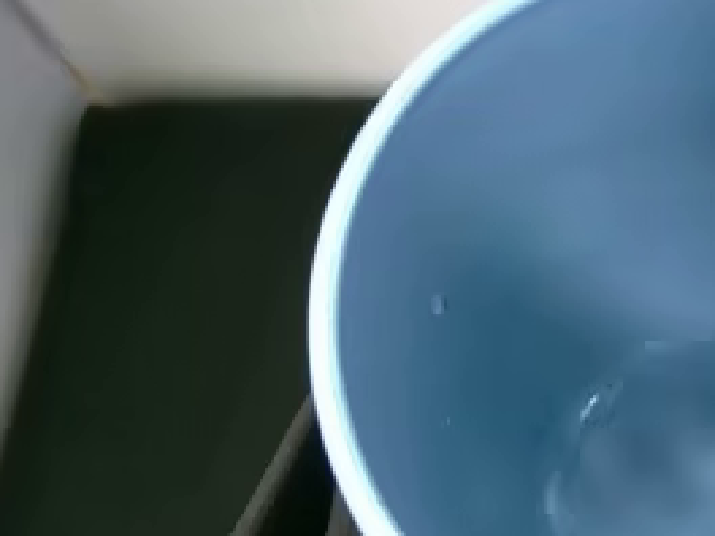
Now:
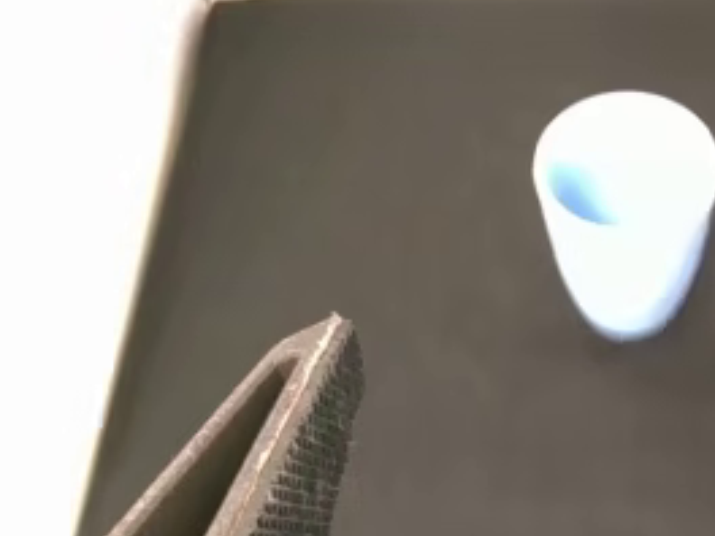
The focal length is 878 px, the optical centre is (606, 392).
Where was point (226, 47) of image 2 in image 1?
[110, 168]
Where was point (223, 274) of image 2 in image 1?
out of view
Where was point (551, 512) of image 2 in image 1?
out of view
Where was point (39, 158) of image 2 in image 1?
out of view
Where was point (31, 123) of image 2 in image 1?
out of view
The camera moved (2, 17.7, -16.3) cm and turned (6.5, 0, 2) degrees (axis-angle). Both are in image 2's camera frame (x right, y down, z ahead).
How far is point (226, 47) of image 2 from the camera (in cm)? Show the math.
In image 1: (110, 168)
Lens distortion: small
Without the rotation = (110, 168) rotated by (-6.5, 0, -2) degrees = (115, 288)
Disparity in y = 288 - 47 = 241 px
Pixels from centre = 288 - 392 = -104 px
Depth = (focal length × move down - pixels from centre × move ahead) / disparity = (878 × 17.7 - (-104) × (-16.3)) / 241 = (15540.6 - 1695.2) / 241 = 13845.4 / 241 = 57.4 cm
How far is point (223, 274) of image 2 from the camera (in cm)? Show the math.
In image 1: out of view, so can't triangulate
Depth by eye ≈ 48.3 cm
